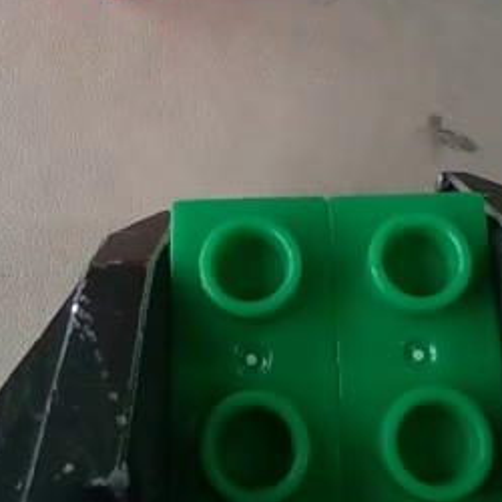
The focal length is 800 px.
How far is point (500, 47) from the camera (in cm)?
13.3
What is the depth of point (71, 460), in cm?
6.1
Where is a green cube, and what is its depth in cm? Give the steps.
Location: (254, 340)
Edge pixels: (172, 373), (336, 366)
Span in pixels = √((336 - 172)² + (373 - 366)²) = 164 px
True span ≈ 1.6 cm
Distance from the camera = focal length · true span / span in pixels = 800 · 1.6 / 164 = 7.8 cm
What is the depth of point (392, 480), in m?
0.07
